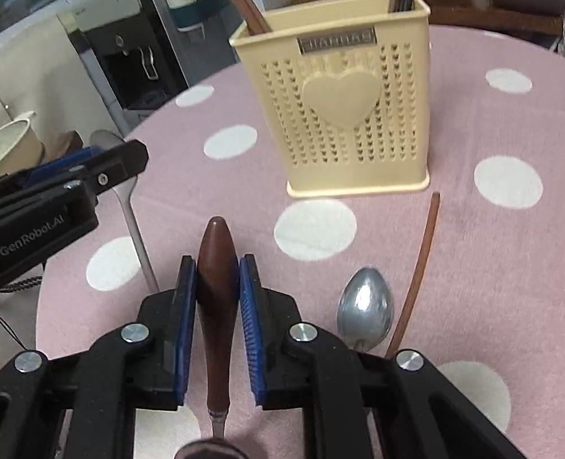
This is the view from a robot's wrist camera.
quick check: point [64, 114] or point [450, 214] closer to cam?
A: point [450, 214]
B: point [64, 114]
A
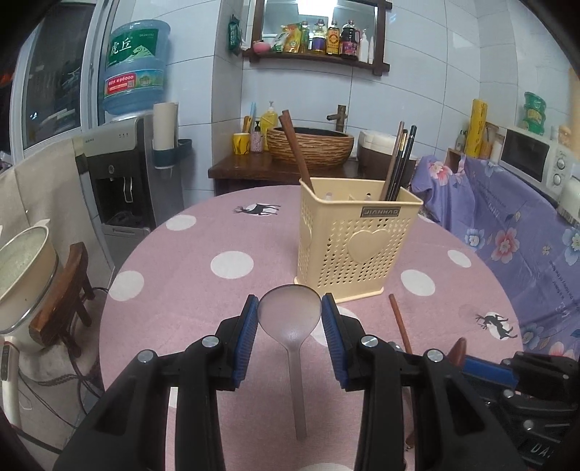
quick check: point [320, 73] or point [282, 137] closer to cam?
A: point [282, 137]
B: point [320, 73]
A
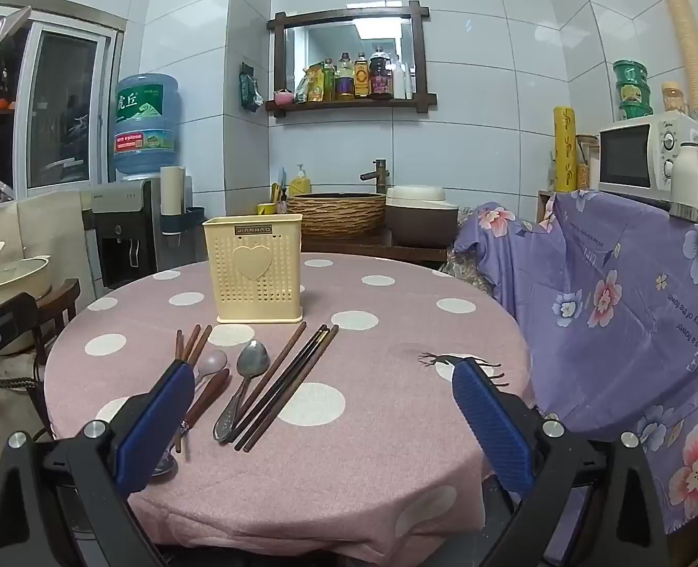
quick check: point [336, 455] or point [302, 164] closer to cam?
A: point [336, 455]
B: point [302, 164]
A
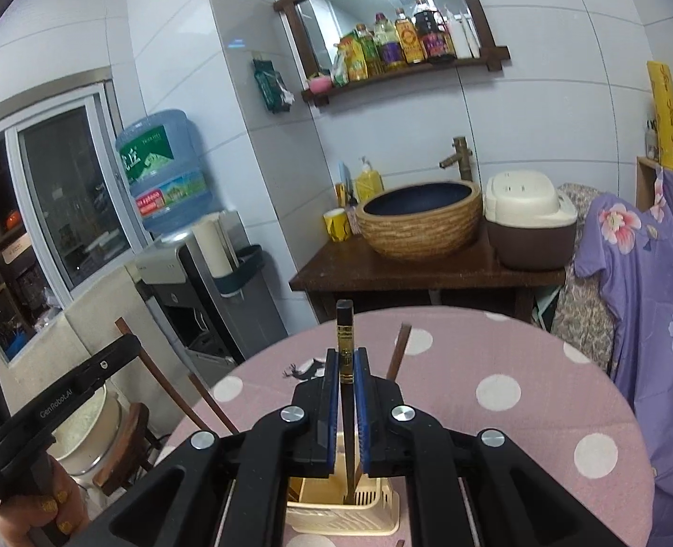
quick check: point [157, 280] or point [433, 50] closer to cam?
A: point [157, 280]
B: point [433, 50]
B
